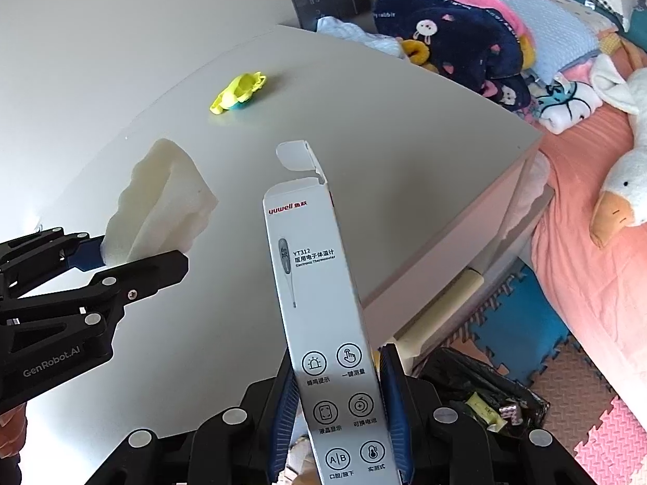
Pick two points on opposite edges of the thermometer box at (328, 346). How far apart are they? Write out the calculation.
Physical size ≈ 2.6 cm
Edges: (290, 356), (365, 338)
Size in pixels = √((365 - 290)² + (356 - 338)²) = 77 px
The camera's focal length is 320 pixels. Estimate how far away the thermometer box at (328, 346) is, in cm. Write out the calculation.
Distance from the camera = focal length · physical size / size in pixels = 320 · 2.6 / 77 = 10.8 cm
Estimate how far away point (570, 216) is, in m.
0.55
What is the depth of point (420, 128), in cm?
26.2
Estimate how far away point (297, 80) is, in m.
0.33
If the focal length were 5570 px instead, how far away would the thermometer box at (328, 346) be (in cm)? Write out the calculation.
Distance from the camera = focal length · physical size / size in pixels = 5570 · 2.6 / 77 = 188.1 cm
